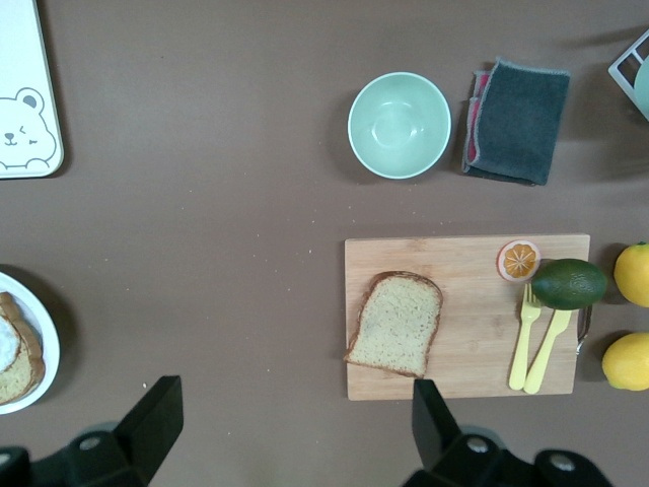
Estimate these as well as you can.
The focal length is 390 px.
Side to side, the width of the orange slice is about 6 centimeters.
The camera is separated from the bread located at (392, 337) by 54 centimeters.
To fit around the bread located at (392, 337), the fingers should spread 11 centimeters.
In reality, the blue bowl located at (400, 116) is 12 centimeters wide.
The camera is separated from the wooden board by 56 centimeters.
The blue bowl located at (400, 116) lies at roughly 49 centimeters from the camera.
From the viewpoint of this photo, the plate located at (34, 314) is 53 centimeters away.
